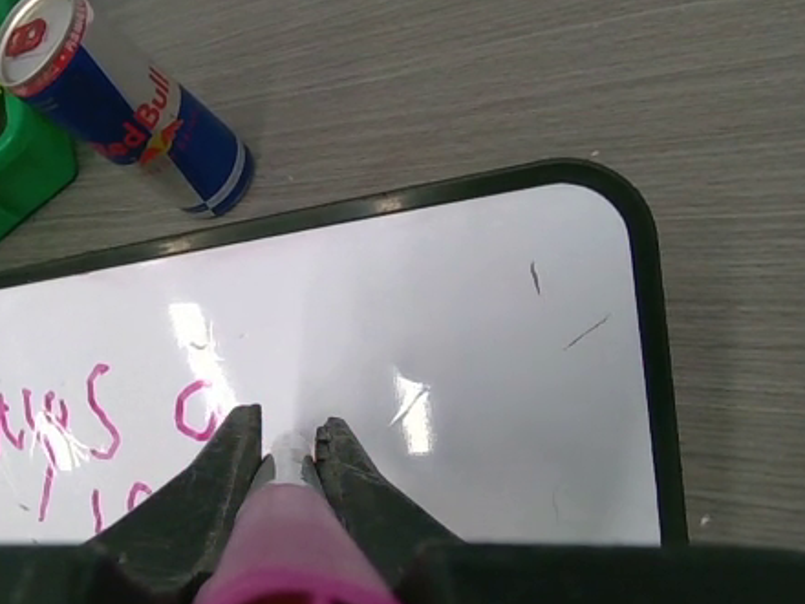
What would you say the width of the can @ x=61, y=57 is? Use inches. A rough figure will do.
~2 inches

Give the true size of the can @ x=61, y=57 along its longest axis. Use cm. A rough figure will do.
~14 centimeters

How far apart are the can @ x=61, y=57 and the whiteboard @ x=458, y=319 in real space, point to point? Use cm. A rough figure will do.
~21 centimeters

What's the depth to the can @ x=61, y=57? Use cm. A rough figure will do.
~29 centimeters

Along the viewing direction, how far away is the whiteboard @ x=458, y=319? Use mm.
~179 millimeters

